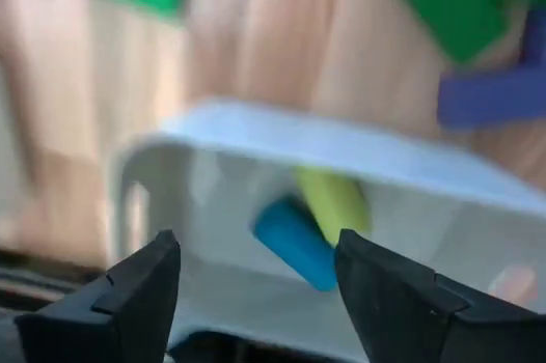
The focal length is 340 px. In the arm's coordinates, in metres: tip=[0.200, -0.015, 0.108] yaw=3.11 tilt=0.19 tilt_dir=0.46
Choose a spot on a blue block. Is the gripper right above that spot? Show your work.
Blue block: pixel (293, 241)
Spot straight below the gripper: (272, 146)
Offset right in the picture ≈ 0.017 m
Offset up in the picture ≈ -0.054 m
Picture right, in the arm's axes = (cos(yaw), sin(yaw)) = (cos(3.11), sin(3.11)) = (-1.000, 0.032)
Picture up, in the arm's axes = (-sin(yaw), cos(yaw)) = (-0.032, -1.000)
Move = offset right × picture right + offset up × picture up = 0.017 × (-1.000, 0.032) + (-0.054) × (-0.032, -1.000) = (-0.015, 0.055) m
New position = tip + move = (0.200, -0.015) + (-0.015, 0.055) = (0.185, 0.040) m
Distance to move = √((-0.015)² + 0.055²) = 0.057 m
Lined up (within 0.02 m)? 0.057 ≥ 0.02, so no
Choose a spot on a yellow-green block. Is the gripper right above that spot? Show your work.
Yellow-green block: pixel (334, 199)
Spot straight below the gripper: (272, 146)
Offset right in the picture ≈ 0.038 m
Offset up in the picture ≈ -0.023 m
Picture right, in the arm's axes = (cos(yaw), sin(yaw)) = (cos(3.11), sin(3.11)) = (-1.000, 0.032)
Picture up, in the arm's axes = (-sin(yaw), cos(yaw)) = (-0.032, -1.000)
Move = offset right × picture right + offset up × picture up = 0.038 × (-1.000, 0.032) + (-0.023) × (-0.032, -1.000) = (-0.037, 0.024) m
New position = tip + move = (0.200, -0.015) + (-0.037, 0.024) = (0.163, 0.009) m
Distance to move = √((-0.037)² + 0.024²) = 0.044 m
Lined up (within 0.02 m)? 0.044 ≥ 0.02, so no
